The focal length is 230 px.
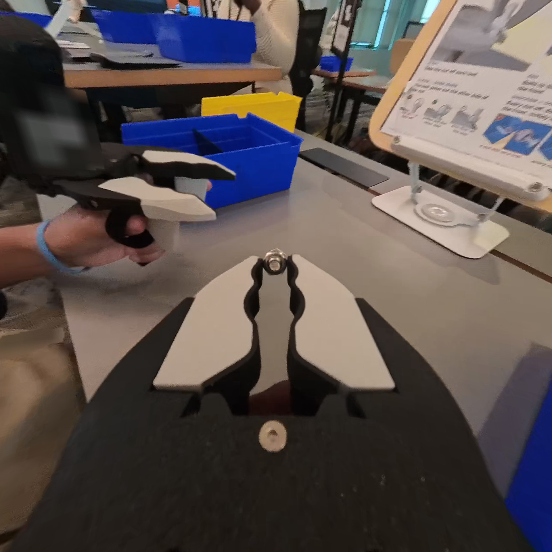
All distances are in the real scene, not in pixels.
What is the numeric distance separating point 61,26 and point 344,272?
132.6 centimetres

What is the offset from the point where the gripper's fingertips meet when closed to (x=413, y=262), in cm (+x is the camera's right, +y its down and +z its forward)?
(22.2, -1.2, 23.0)

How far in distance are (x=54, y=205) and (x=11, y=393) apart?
34.0 cm

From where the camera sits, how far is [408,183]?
578 millimetres

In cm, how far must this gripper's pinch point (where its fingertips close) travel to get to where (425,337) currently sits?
24.2

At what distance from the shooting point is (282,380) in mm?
235

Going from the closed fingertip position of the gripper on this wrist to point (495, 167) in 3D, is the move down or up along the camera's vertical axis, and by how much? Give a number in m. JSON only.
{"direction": "up", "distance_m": 0.135}

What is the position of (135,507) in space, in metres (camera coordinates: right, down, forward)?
(-0.024, 0.040, 0.040)

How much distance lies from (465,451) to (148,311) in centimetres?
30.1

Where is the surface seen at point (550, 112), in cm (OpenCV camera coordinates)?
(33.4, -19.9, 28.2)

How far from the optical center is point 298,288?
0.326ft

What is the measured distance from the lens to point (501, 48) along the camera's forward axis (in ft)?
1.006

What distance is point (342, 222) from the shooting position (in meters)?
0.440

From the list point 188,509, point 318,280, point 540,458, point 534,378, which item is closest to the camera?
point 188,509

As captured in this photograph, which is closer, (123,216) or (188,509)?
(188,509)

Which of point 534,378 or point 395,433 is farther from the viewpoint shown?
point 534,378

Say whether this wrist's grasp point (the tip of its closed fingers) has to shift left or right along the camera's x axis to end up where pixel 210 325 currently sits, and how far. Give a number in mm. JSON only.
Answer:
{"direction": "left", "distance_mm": 23}

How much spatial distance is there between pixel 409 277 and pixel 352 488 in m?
0.362

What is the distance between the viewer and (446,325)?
0.294 metres

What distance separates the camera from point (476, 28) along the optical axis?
0.322 meters

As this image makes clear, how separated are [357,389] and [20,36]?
0.270 m

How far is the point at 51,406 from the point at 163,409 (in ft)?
0.930

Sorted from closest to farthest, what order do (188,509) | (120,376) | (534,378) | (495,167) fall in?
1. (188,509)
2. (120,376)
3. (534,378)
4. (495,167)

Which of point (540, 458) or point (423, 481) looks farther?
point (540, 458)

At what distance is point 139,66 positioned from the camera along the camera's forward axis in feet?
1.974

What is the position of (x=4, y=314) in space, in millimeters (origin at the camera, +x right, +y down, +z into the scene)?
(-345, 49, 294)

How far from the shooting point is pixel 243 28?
30.50 inches
